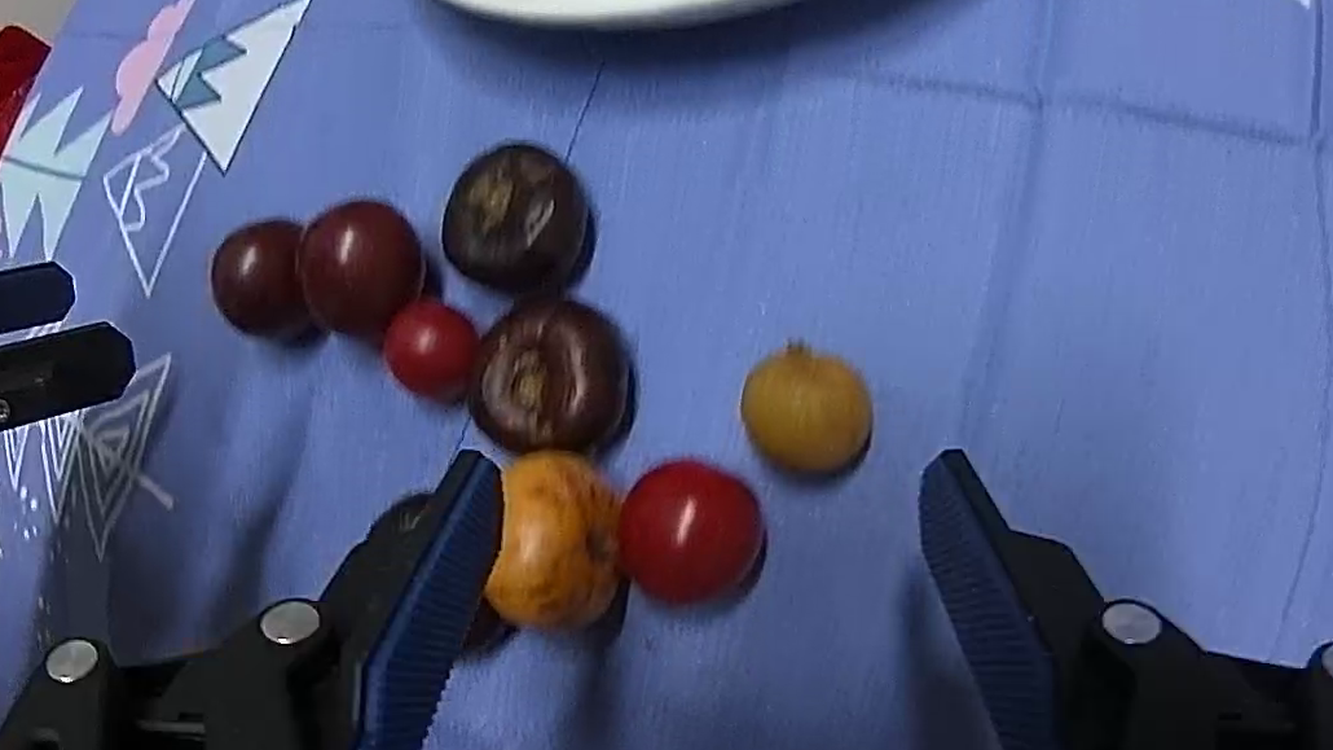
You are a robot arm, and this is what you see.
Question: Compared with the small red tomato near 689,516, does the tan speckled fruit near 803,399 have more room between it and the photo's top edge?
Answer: no

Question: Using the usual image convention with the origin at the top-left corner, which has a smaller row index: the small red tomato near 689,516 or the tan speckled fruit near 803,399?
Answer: the tan speckled fruit

